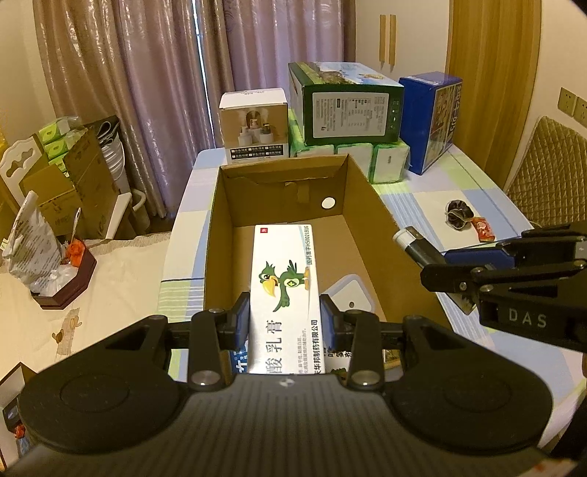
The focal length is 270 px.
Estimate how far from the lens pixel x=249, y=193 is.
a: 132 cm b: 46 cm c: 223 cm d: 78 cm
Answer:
b: 46 cm
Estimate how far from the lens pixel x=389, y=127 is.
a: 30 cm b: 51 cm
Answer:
b: 51 cm
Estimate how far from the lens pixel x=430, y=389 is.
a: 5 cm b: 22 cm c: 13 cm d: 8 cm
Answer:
a: 5 cm
